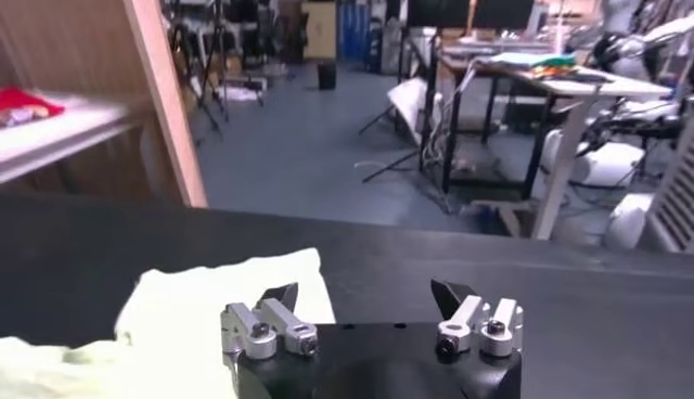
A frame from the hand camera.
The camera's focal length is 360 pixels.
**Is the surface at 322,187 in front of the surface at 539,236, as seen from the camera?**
no

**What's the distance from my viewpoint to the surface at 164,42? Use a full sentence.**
Seen from the camera, the surface at 164,42 lies at a depth of 1.11 metres.

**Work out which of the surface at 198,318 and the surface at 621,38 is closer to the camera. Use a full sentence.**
In this photo, of the surface at 198,318 and the surface at 621,38, the one closer to the camera is the surface at 198,318.

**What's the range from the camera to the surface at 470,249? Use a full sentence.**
The surface at 470,249 has a depth from the camera of 0.38 metres.

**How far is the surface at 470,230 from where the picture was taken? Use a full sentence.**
The depth of the surface at 470,230 is 1.82 metres.

